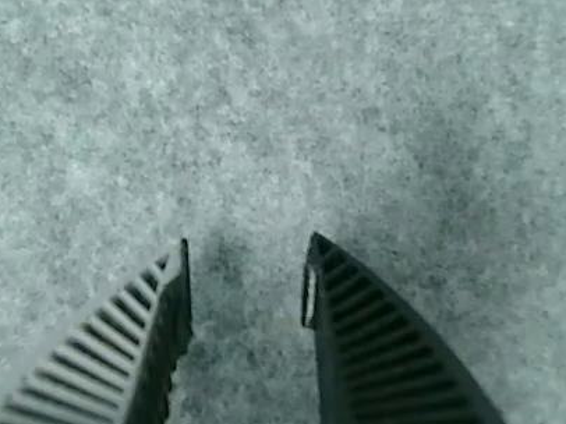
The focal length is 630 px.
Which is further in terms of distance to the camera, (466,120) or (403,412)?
(466,120)

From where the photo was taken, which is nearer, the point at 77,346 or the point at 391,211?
the point at 77,346

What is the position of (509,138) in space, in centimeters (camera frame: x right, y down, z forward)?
(5.1, -1.7, 14.8)

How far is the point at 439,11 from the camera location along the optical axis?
0.14m

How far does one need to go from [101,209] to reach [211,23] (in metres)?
0.04

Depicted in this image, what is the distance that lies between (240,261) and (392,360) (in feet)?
0.15

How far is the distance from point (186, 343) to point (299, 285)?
0.095ft

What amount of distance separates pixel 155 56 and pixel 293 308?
2.42 inches

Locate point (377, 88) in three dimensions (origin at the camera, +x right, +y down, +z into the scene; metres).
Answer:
(0.021, -0.027, 0.141)

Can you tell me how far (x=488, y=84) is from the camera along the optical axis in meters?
0.15

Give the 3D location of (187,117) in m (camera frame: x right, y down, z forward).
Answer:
(-0.020, -0.020, 0.132)

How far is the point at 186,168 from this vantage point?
0.434 feet

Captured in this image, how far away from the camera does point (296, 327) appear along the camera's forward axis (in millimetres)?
140

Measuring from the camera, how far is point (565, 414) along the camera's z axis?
0.16m

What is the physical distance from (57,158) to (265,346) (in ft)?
0.20

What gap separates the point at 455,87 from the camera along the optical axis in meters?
0.14

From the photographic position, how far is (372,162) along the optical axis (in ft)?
0.46

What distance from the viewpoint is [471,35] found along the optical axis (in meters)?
0.14

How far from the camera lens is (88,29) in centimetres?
12.6

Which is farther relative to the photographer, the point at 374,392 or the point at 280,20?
the point at 280,20
